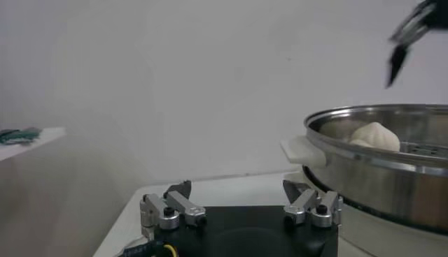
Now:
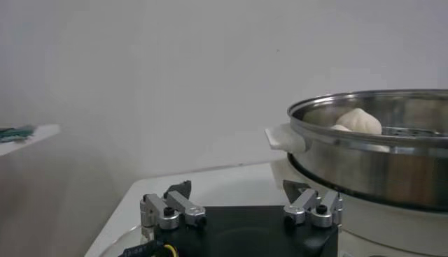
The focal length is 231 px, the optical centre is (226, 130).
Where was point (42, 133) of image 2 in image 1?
[48, 135]
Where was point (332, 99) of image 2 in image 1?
[350, 111]
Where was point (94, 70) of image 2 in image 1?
[104, 74]
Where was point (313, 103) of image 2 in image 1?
[331, 114]
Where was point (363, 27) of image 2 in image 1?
[378, 39]
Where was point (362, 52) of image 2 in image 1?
[376, 64]
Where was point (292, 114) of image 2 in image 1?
[309, 126]
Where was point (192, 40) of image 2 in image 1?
[204, 47]
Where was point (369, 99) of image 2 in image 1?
[387, 113]
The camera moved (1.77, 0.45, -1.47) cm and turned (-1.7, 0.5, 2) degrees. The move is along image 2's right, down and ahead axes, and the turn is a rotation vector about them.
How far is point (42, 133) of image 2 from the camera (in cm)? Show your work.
Same point in image 1: (48, 135)
Lens distortion: small
Without the rotation = (48, 135) rotated by (1.7, -0.5, -2) degrees = (45, 134)
Shift in x = 45 − 42 = 3 px, too small to triangulate
Depth by eye ≈ 49.4 cm
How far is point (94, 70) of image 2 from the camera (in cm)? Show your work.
Same point in image 1: (104, 74)
Lens distortion: small
Without the rotation = (104, 74) rotated by (1.7, -0.5, -2) degrees = (98, 71)
Shift in x = 98 − 94 = 4 px, too small to triangulate
Depth by eye ≈ 60.6 cm
